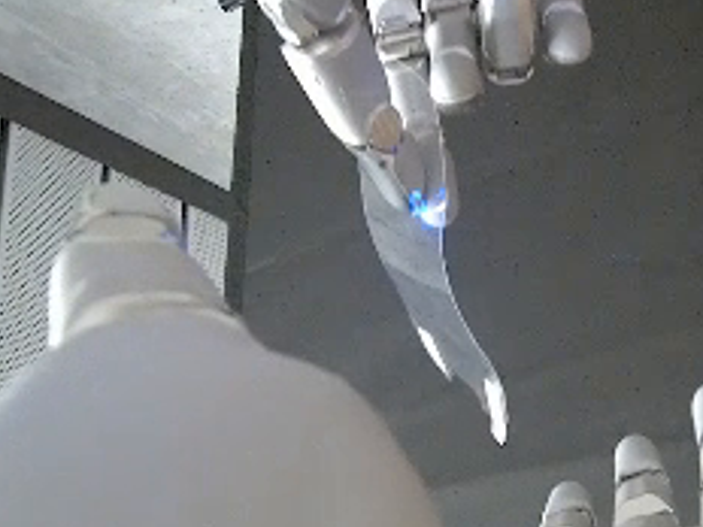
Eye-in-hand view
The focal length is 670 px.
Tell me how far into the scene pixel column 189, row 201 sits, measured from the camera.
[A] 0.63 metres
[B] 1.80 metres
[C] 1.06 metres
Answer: [B] 1.80 metres
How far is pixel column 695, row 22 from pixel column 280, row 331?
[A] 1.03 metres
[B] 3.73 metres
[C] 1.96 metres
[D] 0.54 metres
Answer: [D] 0.54 metres
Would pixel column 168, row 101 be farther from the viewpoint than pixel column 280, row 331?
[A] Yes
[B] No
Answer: [A] Yes
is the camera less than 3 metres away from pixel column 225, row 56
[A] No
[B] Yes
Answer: [B] Yes
